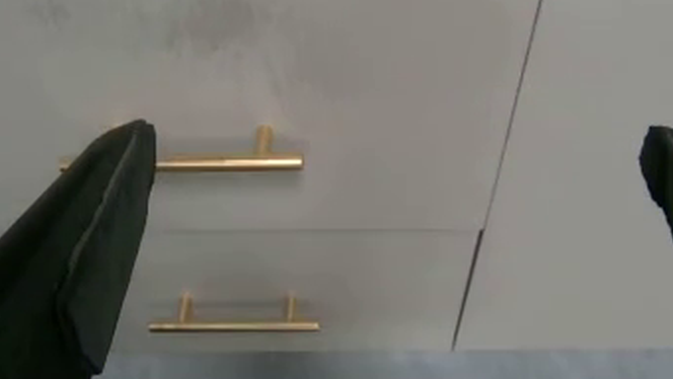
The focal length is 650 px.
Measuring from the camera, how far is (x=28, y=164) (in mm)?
474

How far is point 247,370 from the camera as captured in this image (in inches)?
30.91

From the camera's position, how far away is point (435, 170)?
1.632 ft

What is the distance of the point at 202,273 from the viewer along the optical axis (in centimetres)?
61.3

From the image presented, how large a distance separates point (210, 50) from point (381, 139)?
0.460ft

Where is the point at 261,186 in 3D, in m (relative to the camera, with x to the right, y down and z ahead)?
(-0.058, -0.003, 0.504)

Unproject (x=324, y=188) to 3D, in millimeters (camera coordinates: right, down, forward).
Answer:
(-9, -2, 508)

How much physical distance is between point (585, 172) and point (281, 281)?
0.977ft

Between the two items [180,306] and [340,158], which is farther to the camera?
[180,306]

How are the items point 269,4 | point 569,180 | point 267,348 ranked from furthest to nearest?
point 267,348 > point 569,180 > point 269,4

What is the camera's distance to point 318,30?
0.38 metres

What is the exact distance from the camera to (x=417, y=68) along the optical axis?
1.334ft

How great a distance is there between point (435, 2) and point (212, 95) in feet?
0.51

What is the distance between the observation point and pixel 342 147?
1.537ft

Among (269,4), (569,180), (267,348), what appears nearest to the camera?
(269,4)

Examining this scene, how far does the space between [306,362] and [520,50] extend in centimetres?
51.2

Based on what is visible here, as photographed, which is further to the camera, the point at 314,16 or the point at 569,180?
the point at 569,180

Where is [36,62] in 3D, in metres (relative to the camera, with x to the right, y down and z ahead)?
(-0.182, -0.078, 0.393)

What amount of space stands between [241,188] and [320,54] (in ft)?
0.50

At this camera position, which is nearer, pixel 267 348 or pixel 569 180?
pixel 569 180

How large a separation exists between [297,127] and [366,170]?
0.235 ft

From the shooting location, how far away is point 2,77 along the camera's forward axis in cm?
40.4

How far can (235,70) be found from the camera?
40.3cm
